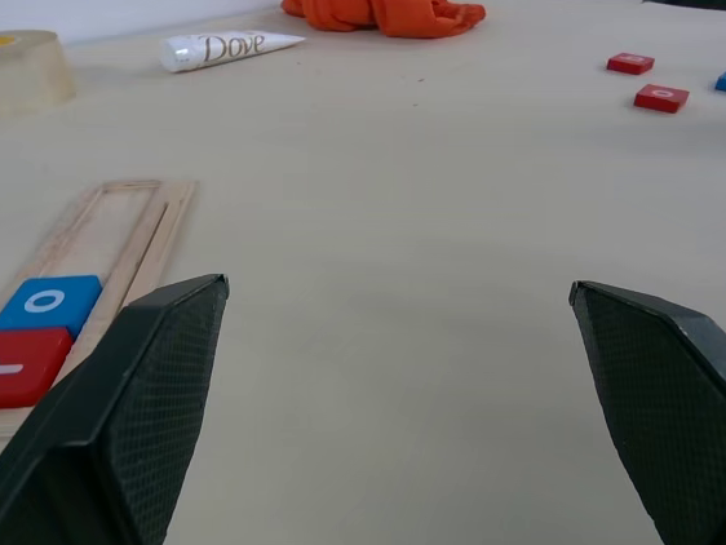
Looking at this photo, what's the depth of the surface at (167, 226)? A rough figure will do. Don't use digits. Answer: Twenty-seven centimetres.
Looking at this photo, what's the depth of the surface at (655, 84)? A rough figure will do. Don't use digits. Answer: Forty-one centimetres.
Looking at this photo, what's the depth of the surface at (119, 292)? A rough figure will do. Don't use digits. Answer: Twenty-two centimetres.
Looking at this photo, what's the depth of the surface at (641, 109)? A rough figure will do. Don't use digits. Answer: Thirty-seven centimetres.
